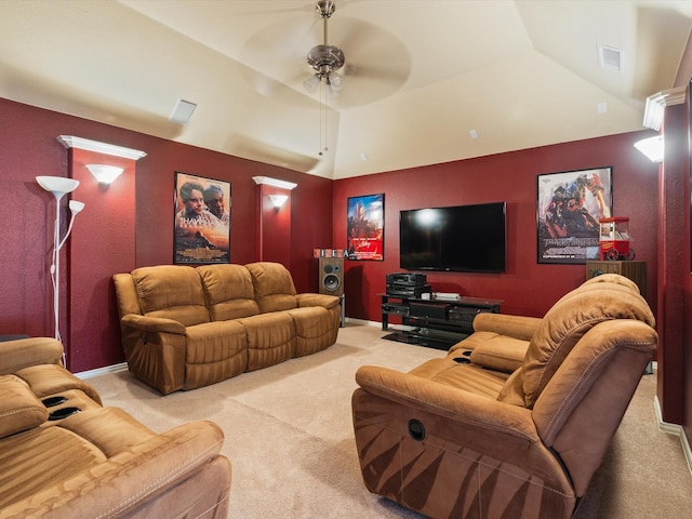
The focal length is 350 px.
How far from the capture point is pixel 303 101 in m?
4.70

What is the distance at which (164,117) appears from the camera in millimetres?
3949

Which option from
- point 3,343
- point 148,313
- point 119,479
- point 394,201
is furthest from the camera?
point 394,201

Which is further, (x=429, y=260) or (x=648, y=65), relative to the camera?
(x=429, y=260)

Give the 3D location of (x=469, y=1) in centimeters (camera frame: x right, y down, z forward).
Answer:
(99, -205, 279)

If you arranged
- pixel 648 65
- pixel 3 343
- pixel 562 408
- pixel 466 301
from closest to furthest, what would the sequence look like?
1. pixel 562 408
2. pixel 3 343
3. pixel 648 65
4. pixel 466 301

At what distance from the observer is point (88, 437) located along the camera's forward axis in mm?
1429

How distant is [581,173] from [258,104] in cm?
405

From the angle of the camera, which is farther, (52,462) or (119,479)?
(52,462)

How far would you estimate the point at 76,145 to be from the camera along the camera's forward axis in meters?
3.39

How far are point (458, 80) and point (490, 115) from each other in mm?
631

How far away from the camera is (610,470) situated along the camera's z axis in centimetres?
199

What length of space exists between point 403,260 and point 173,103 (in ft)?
12.2

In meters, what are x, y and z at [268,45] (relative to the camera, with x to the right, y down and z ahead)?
(-0.77, -2.12, 3.48)

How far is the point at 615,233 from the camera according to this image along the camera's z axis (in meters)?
3.73

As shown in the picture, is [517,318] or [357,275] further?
[357,275]

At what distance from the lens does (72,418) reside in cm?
157

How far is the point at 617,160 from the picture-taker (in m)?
4.01

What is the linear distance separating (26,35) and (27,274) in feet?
6.58

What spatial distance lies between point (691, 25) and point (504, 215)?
266cm

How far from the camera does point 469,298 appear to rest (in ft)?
15.7

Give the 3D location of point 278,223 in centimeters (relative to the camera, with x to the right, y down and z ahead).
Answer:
(-105, -57, 546)

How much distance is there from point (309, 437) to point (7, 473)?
5.08ft
